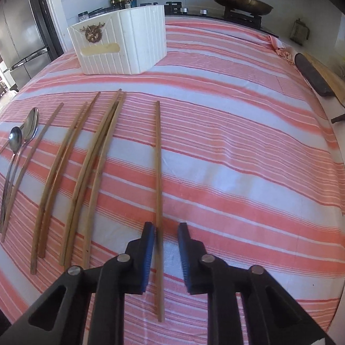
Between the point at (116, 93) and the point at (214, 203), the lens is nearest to the point at (214, 203).
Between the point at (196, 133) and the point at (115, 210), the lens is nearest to the point at (115, 210).
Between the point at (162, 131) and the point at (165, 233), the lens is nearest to the point at (165, 233).
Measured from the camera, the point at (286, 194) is 13.5 centimeters away.
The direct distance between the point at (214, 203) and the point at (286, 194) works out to 8.0 centimeters.
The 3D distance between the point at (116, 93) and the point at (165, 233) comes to 20.3 centimeters.
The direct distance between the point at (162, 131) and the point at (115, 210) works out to 9.5 centimeters.
